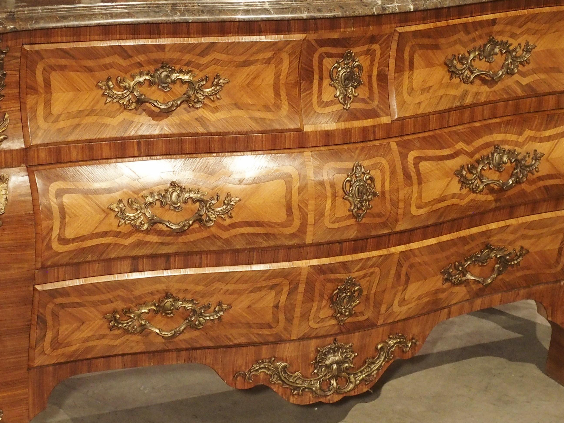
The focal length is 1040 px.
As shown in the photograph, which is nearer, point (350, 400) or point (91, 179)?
point (91, 179)

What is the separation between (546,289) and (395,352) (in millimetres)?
529

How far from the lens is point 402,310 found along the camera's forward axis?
265 cm

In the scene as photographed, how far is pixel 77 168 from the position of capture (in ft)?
7.39

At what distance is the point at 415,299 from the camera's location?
2.66 metres

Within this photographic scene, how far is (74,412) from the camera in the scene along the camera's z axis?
2842 millimetres

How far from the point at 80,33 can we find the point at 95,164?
0.94 ft

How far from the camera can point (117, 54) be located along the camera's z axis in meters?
2.21

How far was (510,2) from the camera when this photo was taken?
2.56 m

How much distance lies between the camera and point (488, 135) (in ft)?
8.67

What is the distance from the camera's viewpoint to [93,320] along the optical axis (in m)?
2.36

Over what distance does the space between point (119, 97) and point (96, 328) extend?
0.53 m

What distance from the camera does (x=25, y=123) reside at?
7.20ft

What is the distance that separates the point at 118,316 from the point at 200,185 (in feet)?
1.18

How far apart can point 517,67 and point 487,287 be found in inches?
23.2

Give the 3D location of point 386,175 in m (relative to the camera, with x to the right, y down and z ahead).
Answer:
(0.25, -0.08, 2.48)

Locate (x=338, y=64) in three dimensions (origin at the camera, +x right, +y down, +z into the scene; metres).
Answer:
(0.13, -0.34, 2.40)

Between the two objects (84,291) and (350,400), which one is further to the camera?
(350,400)

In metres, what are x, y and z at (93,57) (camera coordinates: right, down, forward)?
(-0.40, -0.33, 2.20)

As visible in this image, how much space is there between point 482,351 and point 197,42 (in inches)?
59.5
